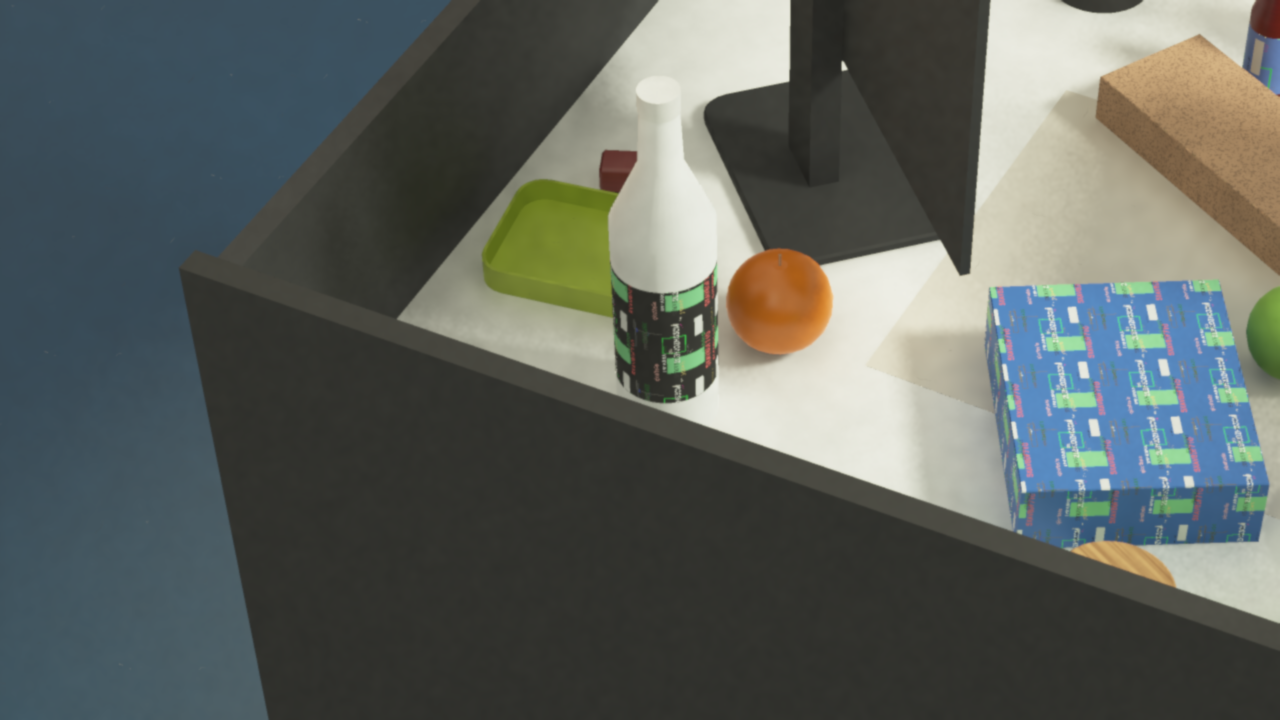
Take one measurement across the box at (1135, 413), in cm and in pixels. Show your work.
Physical span ≈ 17.9 cm
Endpoints: (996, 418), (1250, 410)
Apparent span = √((1250 - 996)² + (418 - 410)²) = 254 px
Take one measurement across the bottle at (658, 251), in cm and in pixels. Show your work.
Physical span ≈ 7.4 cm
Endpoints: (610, 252), (716, 250)
Apparent span = √((716 - 610)² + (252 - 250)²) = 106 px
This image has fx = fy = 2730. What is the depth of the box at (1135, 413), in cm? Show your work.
Distance = focal length × physical span / apparent span = 2730 × 17.9 / 254 = 192.4 cm
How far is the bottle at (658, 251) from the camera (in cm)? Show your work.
Distance = focal length × physical span / apparent span = 2730 × 7.4 / 106 = 190.6 cm
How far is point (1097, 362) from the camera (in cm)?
197.9
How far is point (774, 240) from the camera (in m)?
2.159
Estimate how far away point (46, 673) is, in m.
2.970
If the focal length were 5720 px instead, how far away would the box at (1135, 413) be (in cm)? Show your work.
Distance = focal length × physical span / apparent span = 5720 × 17.9 / 254 = 403.1 cm
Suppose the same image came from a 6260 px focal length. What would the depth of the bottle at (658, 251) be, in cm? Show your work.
Distance = focal length × physical span / apparent span = 6260 × 7.4 / 106 = 437.0 cm
